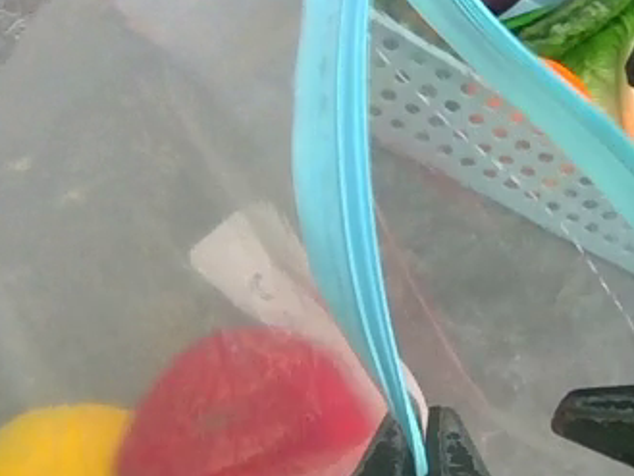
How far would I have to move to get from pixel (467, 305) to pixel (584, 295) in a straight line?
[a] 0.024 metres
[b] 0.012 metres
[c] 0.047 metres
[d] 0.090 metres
[d] 0.090 metres
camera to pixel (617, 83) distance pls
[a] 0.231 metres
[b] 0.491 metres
[b] 0.491 metres
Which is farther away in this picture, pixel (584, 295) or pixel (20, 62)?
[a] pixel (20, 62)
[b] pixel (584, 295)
[b] pixel (584, 295)
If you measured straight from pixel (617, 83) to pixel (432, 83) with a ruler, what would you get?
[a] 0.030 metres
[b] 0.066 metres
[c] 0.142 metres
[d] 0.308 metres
[c] 0.142 metres
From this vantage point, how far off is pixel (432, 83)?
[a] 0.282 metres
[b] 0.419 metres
[b] 0.419 metres
